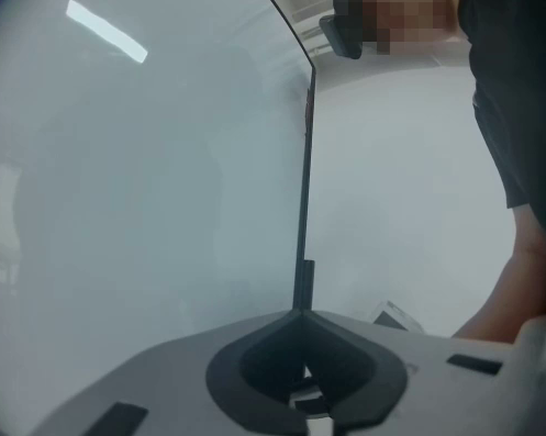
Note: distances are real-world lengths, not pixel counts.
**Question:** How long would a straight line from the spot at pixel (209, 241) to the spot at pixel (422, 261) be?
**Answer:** The real-world distance between the spot at pixel (209, 241) and the spot at pixel (422, 261) is approximately 0.801 m.

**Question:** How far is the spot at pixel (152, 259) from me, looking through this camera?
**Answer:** The depth at the spot at pixel (152, 259) is 0.103 m.

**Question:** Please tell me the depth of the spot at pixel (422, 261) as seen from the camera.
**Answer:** From where the picture was taken, the spot at pixel (422, 261) is about 0.519 m away.

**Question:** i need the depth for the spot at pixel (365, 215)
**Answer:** Relative to the camera, the spot at pixel (365, 215) sits at a depth of 0.743 m.

